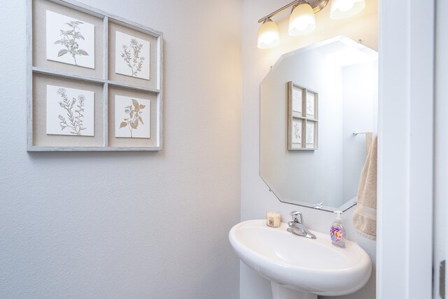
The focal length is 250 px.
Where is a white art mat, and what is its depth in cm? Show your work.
Location: (70, 40)
Opposite edges: (47, 10), (94, 67)
Size in the image = √((94 − 47)² + (67 − 10)²) = 74 px
Physical size ≈ 27.8 cm
Depth = focal length × physical size / size in the image = 250 × 27.8 / 74 = 93.9 cm
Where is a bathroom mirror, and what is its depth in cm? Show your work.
Location: (335, 122)
Opposite edges: (303, 205), (339, 36)
Size in the image = √((339 − 303)² + (205 − 36)²) = 173 px
Physical size ≈ 79.7 cm
Depth = focal length × physical size / size in the image = 250 × 79.7 / 173 = 115.2 cm
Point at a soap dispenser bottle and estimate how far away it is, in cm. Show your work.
Location: (337, 231)
Opposite edges: (337, 211), (339, 246)
Size in the image = √((339 − 337)² + (246 − 211)²) = 35 px
Physical size ≈ 14.6 cm
Depth = focal length × physical size / size in the image = 250 × 14.6 / 35 = 104.3 cm
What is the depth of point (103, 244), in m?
1.03
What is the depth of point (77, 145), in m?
0.97
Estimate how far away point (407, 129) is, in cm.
53.4
